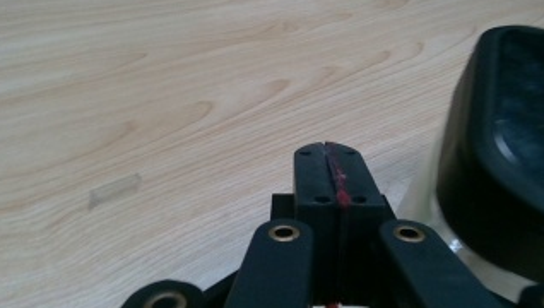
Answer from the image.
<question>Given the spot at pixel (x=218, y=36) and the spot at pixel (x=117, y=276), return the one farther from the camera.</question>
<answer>I think the spot at pixel (x=218, y=36).</answer>
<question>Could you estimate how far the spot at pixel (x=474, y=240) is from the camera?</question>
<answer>Its depth is about 6.9 centimetres.</answer>
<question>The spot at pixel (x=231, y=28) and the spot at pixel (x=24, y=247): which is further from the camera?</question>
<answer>The spot at pixel (x=231, y=28) lies farther out.</answer>
